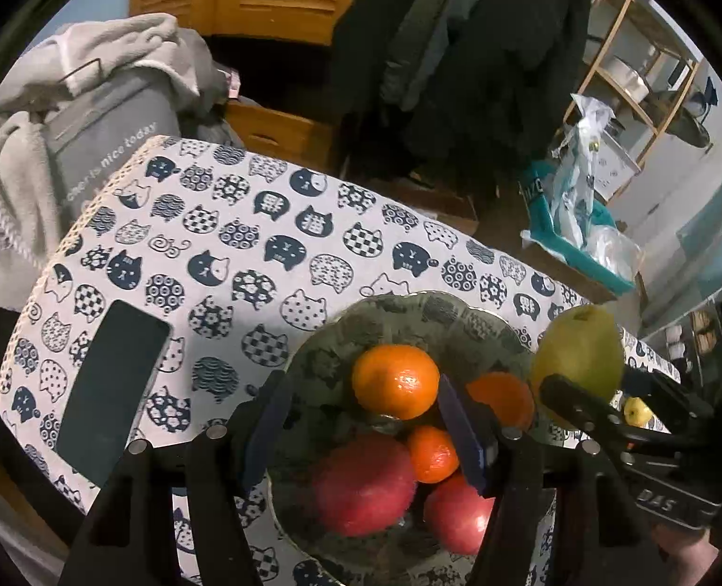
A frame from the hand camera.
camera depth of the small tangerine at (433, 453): 0.18 metres
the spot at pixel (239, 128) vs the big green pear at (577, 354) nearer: The big green pear at (577, 354)
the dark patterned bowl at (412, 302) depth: 0.28 metres
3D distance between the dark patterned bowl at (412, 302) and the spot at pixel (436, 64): 0.40 metres
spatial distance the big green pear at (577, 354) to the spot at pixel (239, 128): 0.86 metres
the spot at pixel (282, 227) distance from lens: 0.28 metres
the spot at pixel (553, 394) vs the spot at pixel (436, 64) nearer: The spot at pixel (553, 394)
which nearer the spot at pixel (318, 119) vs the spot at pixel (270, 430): The spot at pixel (270, 430)
